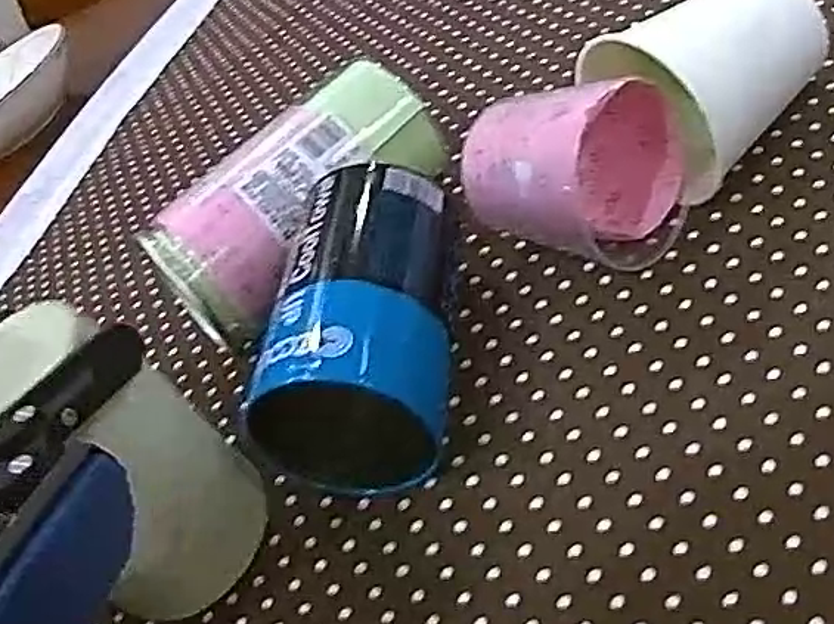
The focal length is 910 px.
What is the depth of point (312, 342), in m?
0.277
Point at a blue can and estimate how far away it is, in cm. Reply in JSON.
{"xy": [362, 335], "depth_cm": 28.0}
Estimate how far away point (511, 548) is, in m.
0.267
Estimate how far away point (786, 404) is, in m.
0.265
